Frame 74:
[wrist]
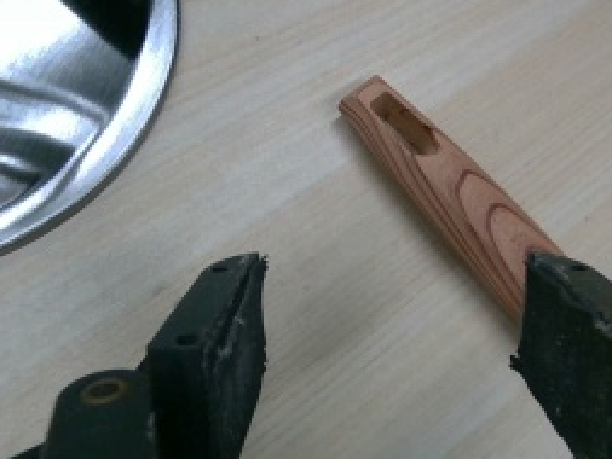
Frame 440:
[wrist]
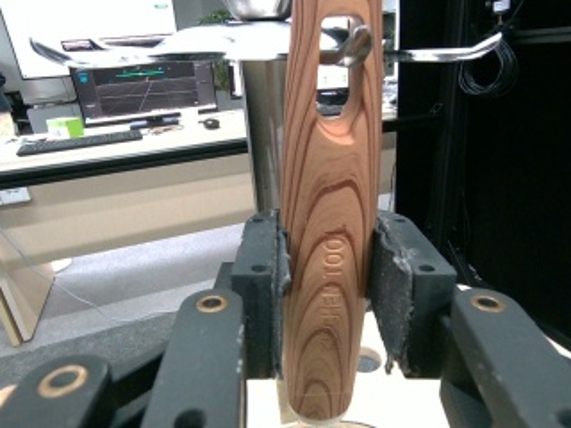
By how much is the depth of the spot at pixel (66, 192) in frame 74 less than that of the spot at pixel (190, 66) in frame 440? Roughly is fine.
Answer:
63 inches
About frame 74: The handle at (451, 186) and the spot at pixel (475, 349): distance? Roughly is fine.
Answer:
about 2 inches
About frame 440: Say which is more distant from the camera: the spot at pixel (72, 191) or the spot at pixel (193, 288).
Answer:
the spot at pixel (193, 288)
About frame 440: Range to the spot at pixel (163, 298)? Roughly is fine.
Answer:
about 70 inches
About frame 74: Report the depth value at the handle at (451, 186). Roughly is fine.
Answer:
about 6 inches
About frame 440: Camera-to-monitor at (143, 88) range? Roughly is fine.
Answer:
about 68 inches
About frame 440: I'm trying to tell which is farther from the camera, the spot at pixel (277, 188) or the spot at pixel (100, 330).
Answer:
the spot at pixel (100, 330)
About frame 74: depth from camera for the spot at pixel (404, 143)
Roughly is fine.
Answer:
about 6 inches
